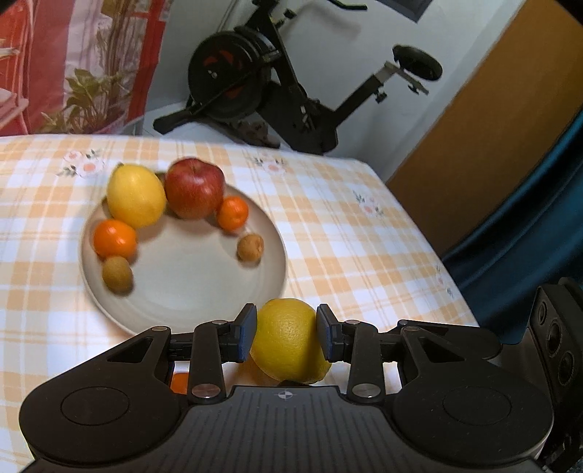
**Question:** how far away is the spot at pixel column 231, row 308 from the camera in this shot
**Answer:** 9.3 inches

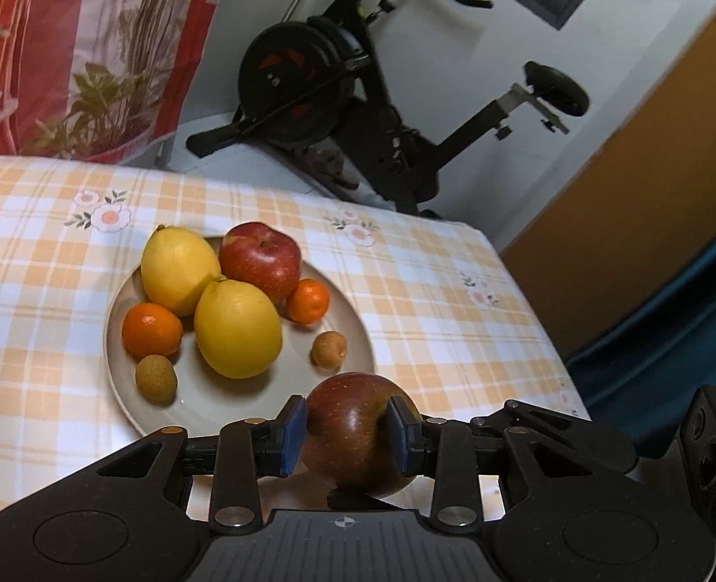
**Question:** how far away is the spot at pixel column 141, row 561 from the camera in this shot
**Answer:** 1.6 inches

